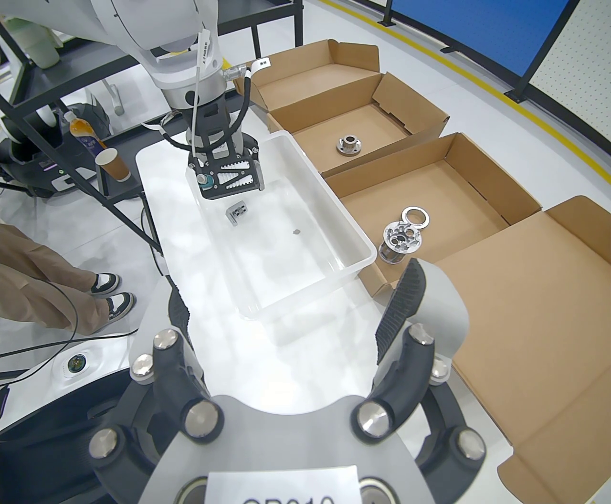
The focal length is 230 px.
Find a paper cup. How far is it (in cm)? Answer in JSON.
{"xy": [112, 164], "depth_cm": 90.2}
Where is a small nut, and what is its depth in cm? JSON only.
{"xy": [295, 231], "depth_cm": 42.5}
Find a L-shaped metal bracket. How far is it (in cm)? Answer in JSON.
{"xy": [237, 212], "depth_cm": 44.6}
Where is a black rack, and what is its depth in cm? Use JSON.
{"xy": [72, 68], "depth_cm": 52.9}
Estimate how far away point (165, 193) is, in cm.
49.6
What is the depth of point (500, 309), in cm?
26.9
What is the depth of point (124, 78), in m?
2.117
